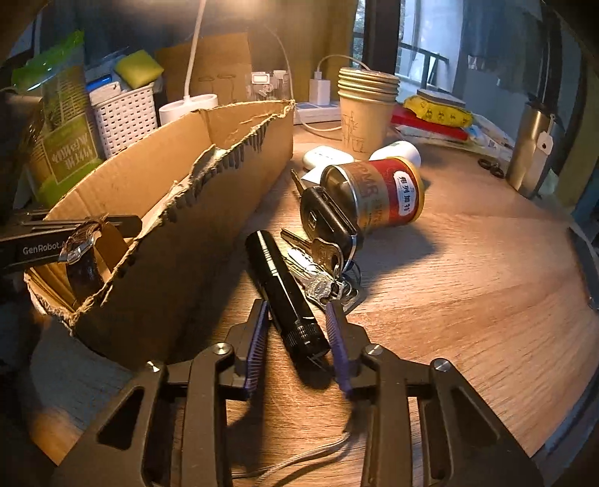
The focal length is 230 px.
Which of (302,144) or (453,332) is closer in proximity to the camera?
(453,332)

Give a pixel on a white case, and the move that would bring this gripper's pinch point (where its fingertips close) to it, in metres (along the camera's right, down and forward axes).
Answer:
[326, 157], offset (0.030, -0.126, 0.094)

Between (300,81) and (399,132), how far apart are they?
214mm

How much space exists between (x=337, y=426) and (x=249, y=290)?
0.095 m

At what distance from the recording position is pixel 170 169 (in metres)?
0.212

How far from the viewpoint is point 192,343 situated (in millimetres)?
112

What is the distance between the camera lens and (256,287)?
0.141 m

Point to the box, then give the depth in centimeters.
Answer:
[180, 225], 9.1 centimeters

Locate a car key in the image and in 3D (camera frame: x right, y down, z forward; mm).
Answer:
(326, 232), at (19, -8, 141)

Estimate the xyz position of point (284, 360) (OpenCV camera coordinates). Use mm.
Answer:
(-6, 60, 109)

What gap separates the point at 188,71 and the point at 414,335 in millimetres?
394

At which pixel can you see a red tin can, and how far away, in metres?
(382, 195), 0.136 metres

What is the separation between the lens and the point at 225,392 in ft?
0.206

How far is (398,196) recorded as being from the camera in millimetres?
140

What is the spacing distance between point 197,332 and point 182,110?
0.292 m

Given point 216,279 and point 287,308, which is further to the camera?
point 216,279

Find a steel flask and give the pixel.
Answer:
[532, 142]

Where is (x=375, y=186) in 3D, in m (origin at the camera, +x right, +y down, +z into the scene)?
(0.050, -0.036, 0.135)

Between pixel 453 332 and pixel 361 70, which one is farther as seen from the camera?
pixel 361 70

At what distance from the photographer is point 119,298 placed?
6.1cm

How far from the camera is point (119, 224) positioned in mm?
140

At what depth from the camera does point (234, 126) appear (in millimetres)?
245

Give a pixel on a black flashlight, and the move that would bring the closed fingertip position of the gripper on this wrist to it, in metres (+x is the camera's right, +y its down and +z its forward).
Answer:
[285, 292], offset (-0.007, -0.012, -0.012)
